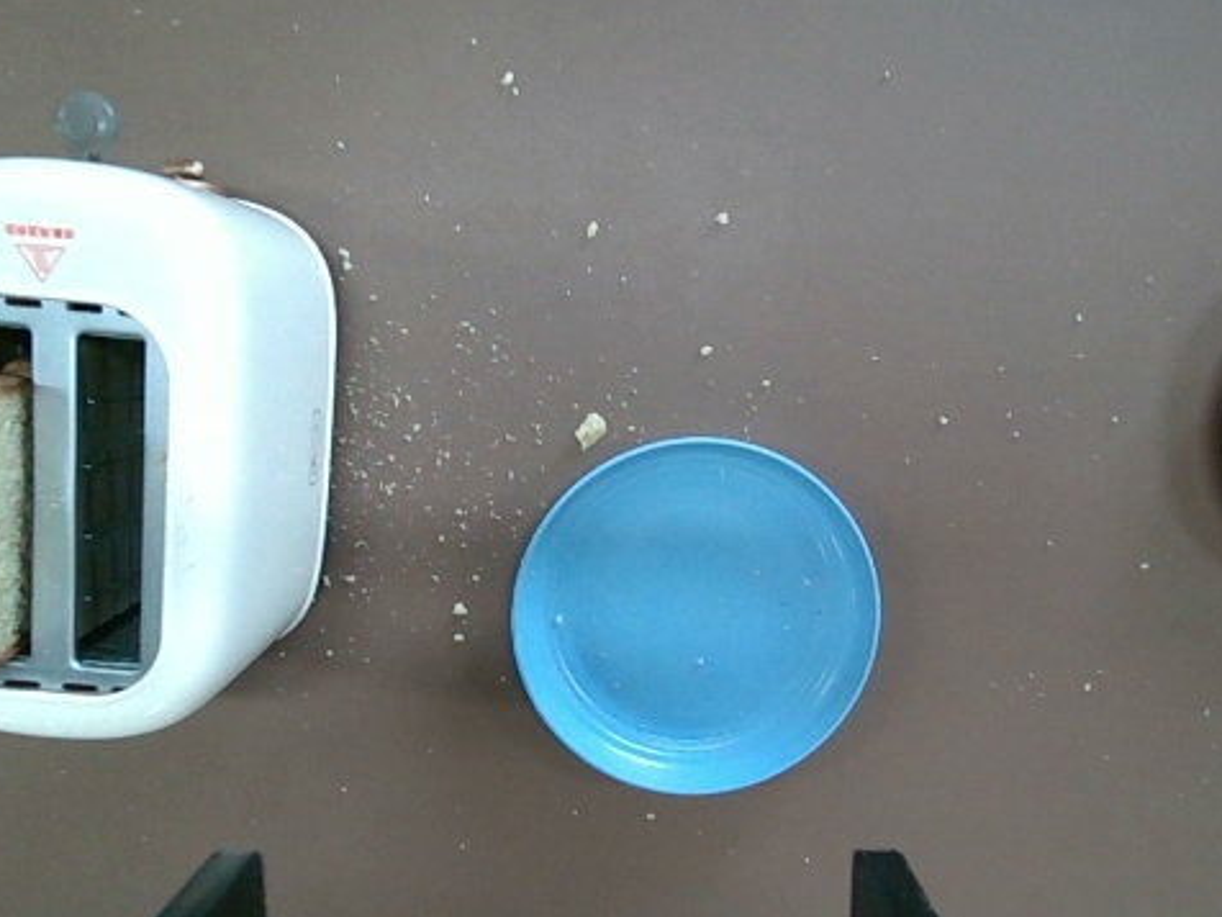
**Question:** how wide would u say the blue plate is
**Answer:** Around 19.8 centimeters across.

**Question:** Which is farther from the spot the photo was taken from, the blue plate or the toaster?
**Answer:** The blue plate is more distant.

